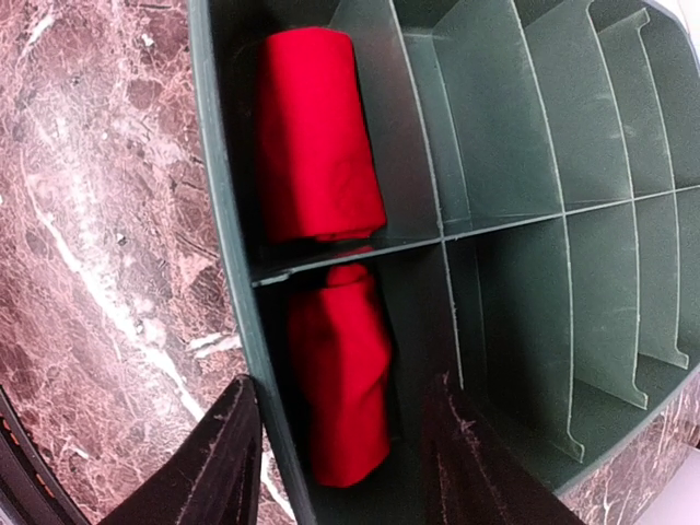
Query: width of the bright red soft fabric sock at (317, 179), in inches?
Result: It measures about 1.6in.
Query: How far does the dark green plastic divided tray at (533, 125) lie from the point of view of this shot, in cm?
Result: It's about 13.3cm away.
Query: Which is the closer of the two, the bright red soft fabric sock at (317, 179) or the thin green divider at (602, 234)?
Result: The bright red soft fabric sock sits closer.
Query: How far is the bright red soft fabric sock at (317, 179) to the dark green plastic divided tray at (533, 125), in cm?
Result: My estimate is 9.2cm.
